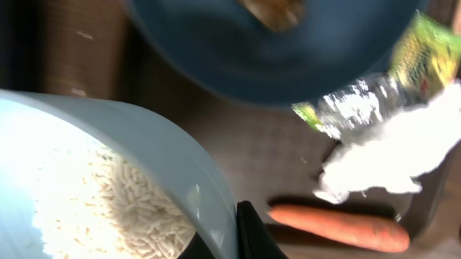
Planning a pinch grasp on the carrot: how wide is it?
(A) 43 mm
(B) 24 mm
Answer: B
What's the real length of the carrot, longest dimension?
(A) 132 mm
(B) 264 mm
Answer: A
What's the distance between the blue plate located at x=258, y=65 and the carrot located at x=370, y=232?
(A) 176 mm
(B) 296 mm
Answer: A
